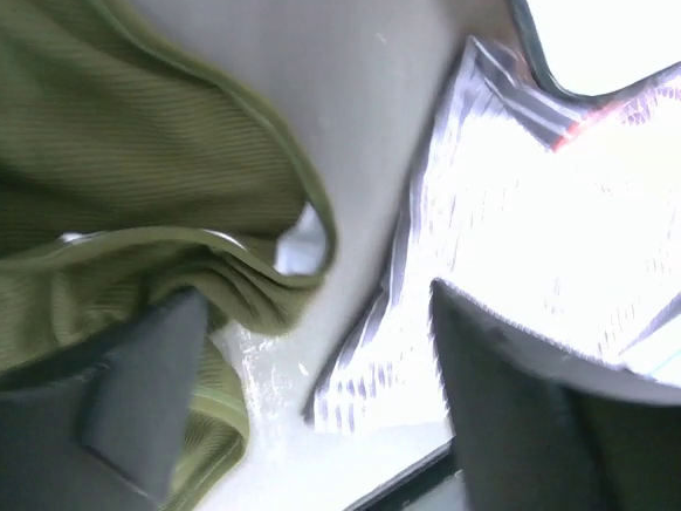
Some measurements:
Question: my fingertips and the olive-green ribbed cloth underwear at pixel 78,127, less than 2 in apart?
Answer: no

